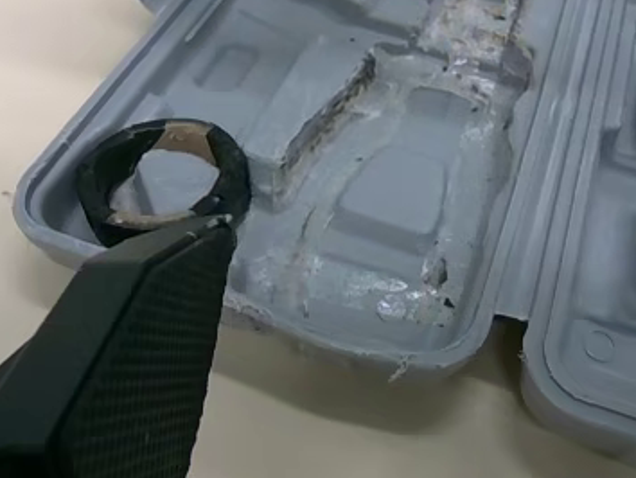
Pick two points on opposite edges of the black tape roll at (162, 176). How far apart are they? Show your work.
Real size ≈ 4.2 cm
Opposite edges: (78, 193), (244, 161)
Size in pixels = √((244 - 78)² + (193 - 161)²) = 169 px
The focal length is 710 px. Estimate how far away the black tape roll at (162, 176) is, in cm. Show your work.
Depth = focal length · real size / size in pixels = 710 · 4.2 / 169 = 17.6 cm
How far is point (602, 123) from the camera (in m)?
0.205
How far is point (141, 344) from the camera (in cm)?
7.0
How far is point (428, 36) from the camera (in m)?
0.238
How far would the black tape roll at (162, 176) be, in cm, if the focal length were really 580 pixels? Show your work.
Depth = focal length · real size / size in pixels = 580 · 4.2 / 169 = 14.4 cm
